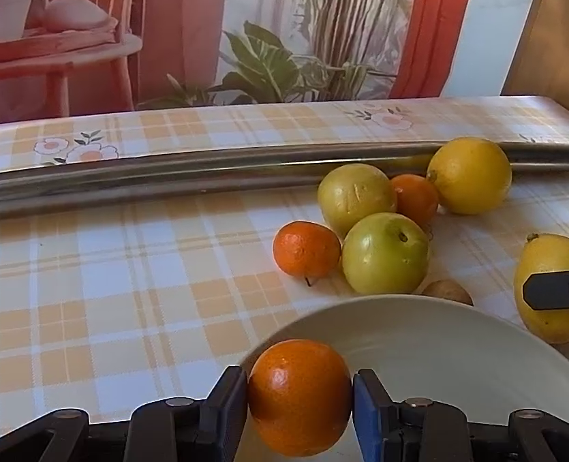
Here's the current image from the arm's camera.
Of the pair the point at (244, 459) and the point at (291, 9), the one farther out is the point at (291, 9).
Relative to the camera, the point at (154, 336) sits at a depth of 23.5 centimetres.
Seen from the camera, of the point at (490, 265) and the point at (520, 405) the further one is the point at (490, 265).
A straight line from the point at (244, 459) to the point at (490, 265) would be 21.2 centimetres long.
